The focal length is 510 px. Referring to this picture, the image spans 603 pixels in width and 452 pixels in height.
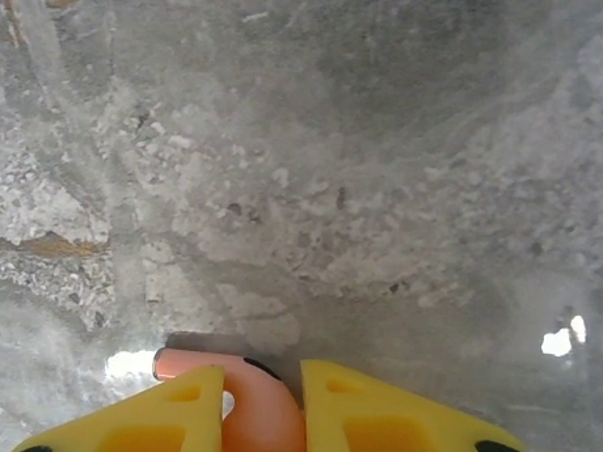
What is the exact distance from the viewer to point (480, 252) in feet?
0.279

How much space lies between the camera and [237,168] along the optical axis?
8.7 cm

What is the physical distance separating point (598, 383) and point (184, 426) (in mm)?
67

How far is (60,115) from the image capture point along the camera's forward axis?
89 millimetres

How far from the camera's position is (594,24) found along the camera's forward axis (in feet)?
0.236

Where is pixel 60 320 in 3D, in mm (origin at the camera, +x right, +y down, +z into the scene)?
(-50, 20, 104)

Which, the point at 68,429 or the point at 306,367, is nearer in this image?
the point at 68,429

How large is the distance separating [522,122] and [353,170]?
0.085 ft

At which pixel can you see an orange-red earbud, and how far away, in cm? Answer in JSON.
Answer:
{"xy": [262, 431], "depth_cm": 8.8}

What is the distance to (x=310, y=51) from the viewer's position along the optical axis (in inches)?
3.11

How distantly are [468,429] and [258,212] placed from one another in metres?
0.045

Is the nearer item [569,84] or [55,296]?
[569,84]

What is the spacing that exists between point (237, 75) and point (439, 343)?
0.187ft

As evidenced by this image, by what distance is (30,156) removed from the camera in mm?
93

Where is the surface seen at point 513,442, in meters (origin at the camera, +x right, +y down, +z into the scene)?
(0.026, 0.027, 0.067)

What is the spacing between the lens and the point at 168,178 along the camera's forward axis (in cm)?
9.0

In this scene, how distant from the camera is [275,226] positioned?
0.089 metres
